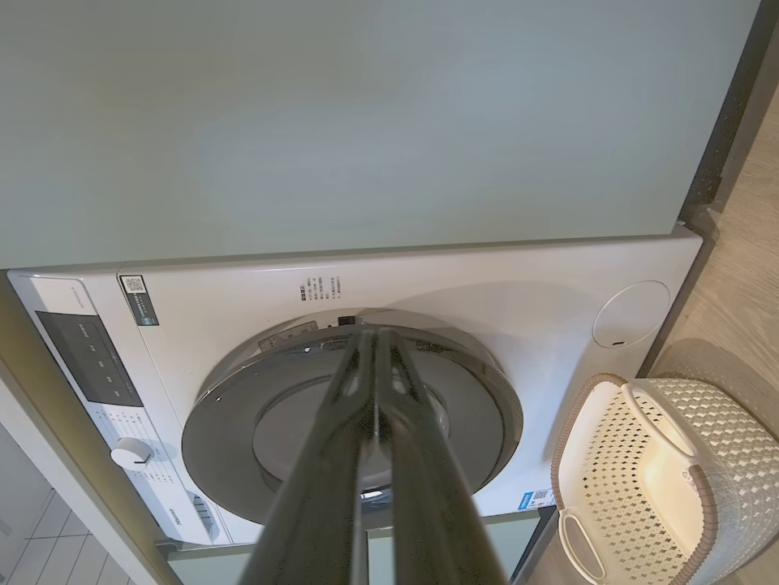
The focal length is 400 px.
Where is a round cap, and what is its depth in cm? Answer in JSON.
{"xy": [631, 314], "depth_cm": 51.4}
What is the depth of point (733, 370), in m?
0.46
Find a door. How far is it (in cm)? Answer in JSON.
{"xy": [228, 422], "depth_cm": 50.6}
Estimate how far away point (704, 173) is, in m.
0.43
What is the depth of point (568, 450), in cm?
60.5
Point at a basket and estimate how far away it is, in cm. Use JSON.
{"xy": [747, 471], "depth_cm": 36.8}
